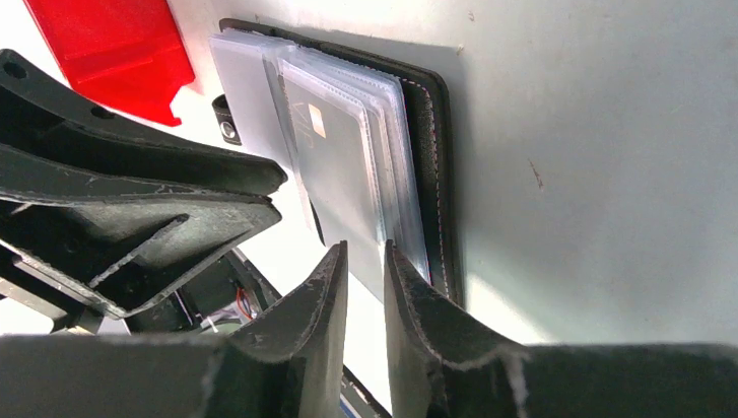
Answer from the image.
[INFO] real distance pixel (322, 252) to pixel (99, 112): 13.0 cm
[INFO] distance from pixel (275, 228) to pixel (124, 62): 15.1 cm
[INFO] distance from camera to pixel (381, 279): 16.5 cm
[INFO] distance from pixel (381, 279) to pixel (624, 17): 11.8 cm
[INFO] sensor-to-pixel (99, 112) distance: 18.6 cm
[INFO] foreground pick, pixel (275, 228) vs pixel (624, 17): pixel (624, 17)
